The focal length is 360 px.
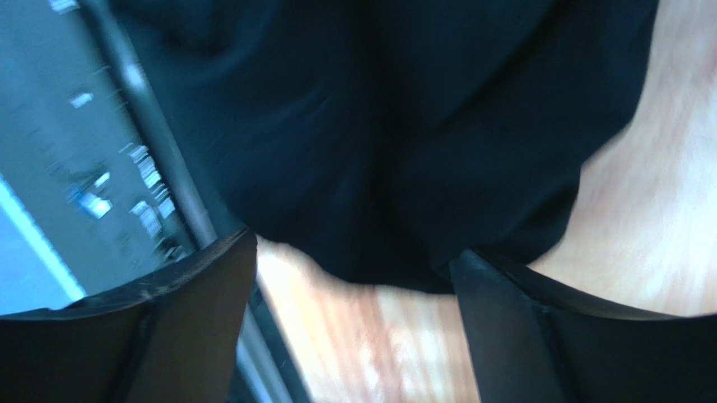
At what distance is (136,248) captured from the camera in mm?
222

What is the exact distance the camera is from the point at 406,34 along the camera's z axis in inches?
4.78

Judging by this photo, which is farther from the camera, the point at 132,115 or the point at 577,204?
the point at 132,115

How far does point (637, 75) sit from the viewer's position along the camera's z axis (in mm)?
111

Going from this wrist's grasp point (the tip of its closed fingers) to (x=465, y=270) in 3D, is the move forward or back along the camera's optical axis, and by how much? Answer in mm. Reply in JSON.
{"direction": "back", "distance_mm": 21}

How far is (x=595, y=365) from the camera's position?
0.060 meters

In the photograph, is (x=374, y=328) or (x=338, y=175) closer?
(x=338, y=175)

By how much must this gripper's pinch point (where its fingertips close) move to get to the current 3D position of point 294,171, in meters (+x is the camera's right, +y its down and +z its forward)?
(-0.025, -0.029, 0.004)

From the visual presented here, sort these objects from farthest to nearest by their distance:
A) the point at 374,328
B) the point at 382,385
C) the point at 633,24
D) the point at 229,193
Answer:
the point at 382,385, the point at 374,328, the point at 229,193, the point at 633,24

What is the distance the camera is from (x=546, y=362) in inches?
2.93

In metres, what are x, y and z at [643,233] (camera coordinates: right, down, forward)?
(0.113, 0.013, 0.139)

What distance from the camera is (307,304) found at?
210mm

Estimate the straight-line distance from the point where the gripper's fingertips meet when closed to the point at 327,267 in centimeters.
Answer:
3.1

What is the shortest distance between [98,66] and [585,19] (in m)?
0.197

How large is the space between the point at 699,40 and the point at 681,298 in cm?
10.3

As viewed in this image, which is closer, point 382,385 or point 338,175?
point 338,175

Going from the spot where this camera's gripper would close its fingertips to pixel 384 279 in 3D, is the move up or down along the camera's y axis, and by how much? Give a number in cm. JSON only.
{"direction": "down", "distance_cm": 2.1}

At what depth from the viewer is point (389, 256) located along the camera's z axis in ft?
0.548

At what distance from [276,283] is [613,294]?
0.545ft

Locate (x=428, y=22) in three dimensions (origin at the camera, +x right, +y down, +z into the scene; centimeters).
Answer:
(2.5, -5.8, 11.8)

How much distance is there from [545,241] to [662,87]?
6.5 cm

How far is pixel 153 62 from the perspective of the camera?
153 millimetres

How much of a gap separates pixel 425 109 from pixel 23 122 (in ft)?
0.686

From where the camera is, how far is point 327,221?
161 mm

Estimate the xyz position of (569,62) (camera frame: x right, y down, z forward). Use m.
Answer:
(0.068, -0.043, 0.112)

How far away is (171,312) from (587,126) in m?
0.136

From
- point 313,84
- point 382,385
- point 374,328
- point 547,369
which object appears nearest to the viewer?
point 547,369
